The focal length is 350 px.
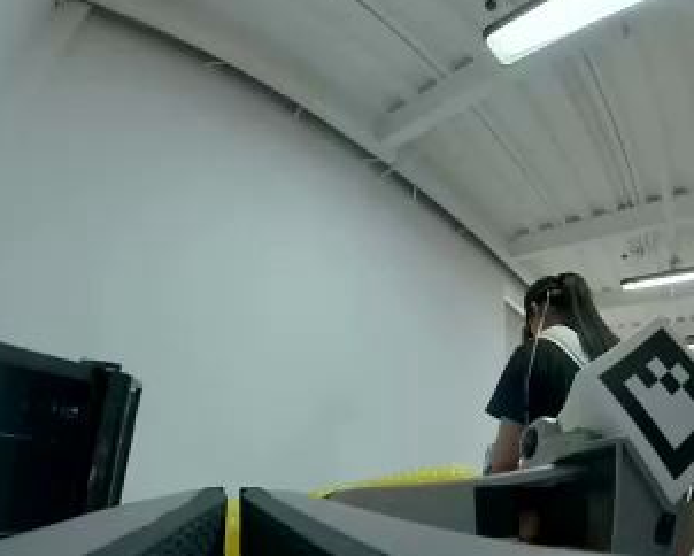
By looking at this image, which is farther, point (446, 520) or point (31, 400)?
point (31, 400)

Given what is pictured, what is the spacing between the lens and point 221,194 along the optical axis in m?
1.582

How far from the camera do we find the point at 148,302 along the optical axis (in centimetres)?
121.6

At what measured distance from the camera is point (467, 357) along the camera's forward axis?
9.403ft

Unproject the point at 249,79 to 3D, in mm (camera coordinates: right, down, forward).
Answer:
(-518, -1209, 1908)

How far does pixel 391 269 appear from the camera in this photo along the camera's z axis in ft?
7.745

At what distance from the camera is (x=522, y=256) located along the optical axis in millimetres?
3509

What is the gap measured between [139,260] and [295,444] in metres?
1.125

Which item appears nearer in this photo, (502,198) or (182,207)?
(182,207)

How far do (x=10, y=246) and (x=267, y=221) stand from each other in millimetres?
1181

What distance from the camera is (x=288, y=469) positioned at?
1498mm

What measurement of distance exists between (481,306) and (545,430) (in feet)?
10.552

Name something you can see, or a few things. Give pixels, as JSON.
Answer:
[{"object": "person", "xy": [548, 371]}]

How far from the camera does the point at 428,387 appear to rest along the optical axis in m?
2.397

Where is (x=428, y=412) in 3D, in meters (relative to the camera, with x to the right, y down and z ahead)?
(0.587, 0.899, 2.345)

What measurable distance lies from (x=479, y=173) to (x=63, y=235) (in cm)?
284.3

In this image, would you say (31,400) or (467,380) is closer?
(31,400)

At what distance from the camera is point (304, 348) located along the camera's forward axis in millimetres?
1716
